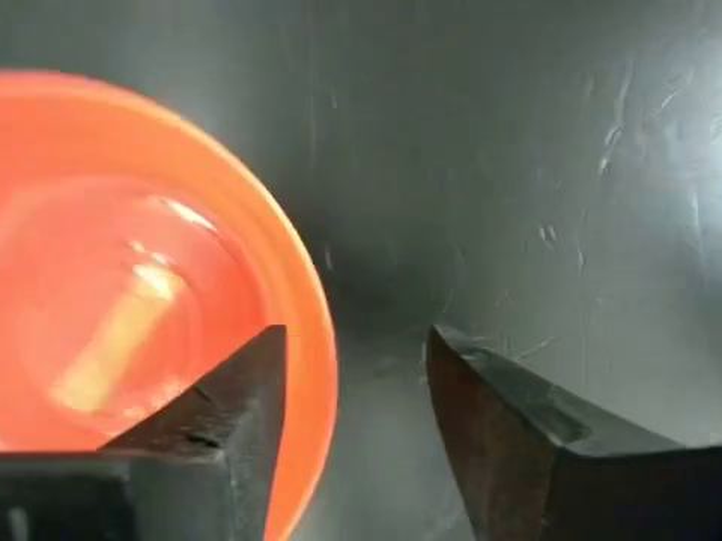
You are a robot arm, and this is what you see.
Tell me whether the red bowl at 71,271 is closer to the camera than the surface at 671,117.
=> Yes.
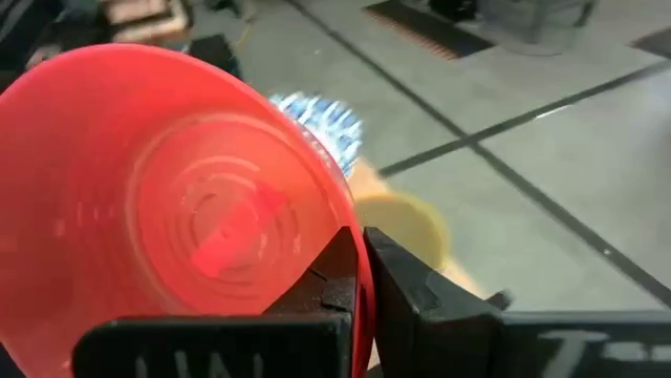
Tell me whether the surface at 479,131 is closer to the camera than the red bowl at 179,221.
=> No.
